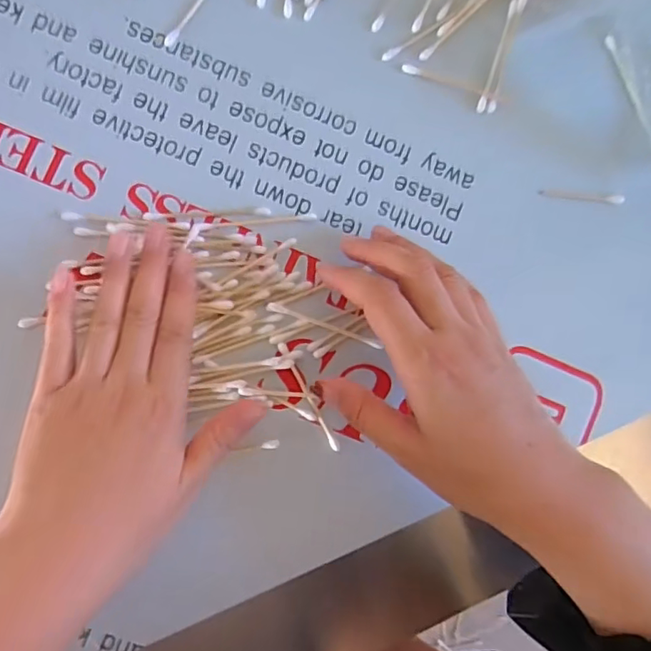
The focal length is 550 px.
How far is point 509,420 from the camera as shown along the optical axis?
254 mm

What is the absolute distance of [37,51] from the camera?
1.044ft

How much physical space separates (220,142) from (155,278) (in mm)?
92

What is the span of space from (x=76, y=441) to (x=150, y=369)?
0.049 metres

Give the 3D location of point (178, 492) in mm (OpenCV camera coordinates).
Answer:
(-72, 81, 270)

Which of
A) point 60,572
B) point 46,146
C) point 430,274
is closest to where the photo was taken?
point 60,572

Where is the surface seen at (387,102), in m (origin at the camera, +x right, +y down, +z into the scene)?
(0.038, -0.136, 0.338)

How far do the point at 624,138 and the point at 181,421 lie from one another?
31.3cm

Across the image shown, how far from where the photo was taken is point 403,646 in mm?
341

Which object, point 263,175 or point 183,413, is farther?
point 263,175

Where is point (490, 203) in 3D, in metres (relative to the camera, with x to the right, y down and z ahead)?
(0.102, -0.075, 0.342)

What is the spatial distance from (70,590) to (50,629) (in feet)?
0.051

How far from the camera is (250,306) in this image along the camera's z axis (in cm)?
32.0

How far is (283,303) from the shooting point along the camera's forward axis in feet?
1.062

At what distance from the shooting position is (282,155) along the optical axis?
33.1 centimetres

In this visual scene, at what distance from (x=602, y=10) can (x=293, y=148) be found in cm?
21.0

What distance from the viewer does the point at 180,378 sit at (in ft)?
0.957

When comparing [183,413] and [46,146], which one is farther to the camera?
[46,146]

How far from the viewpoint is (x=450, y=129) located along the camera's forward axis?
1.119 feet

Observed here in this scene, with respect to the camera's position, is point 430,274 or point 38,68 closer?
point 430,274

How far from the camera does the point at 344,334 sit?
12.91 inches

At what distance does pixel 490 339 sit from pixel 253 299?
0.132m

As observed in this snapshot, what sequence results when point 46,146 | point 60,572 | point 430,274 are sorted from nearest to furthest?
point 60,572 → point 430,274 → point 46,146
